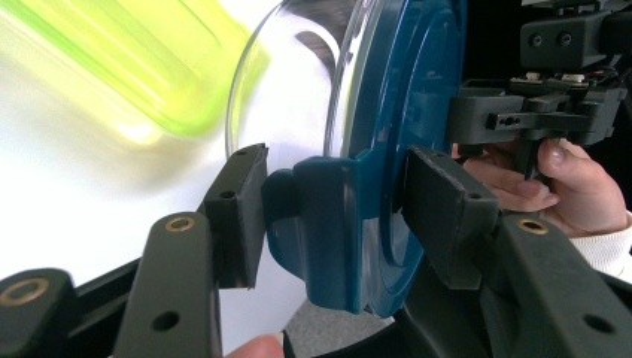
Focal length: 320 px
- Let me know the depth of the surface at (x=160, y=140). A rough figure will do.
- 21 cm.
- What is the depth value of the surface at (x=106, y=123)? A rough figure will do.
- It's about 18 cm away.
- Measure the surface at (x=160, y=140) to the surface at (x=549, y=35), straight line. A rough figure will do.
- Close to 26 cm.
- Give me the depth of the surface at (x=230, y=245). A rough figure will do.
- The surface at (x=230, y=245) sits about 8 cm away.
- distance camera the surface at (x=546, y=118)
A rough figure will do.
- About 18 cm from the camera.
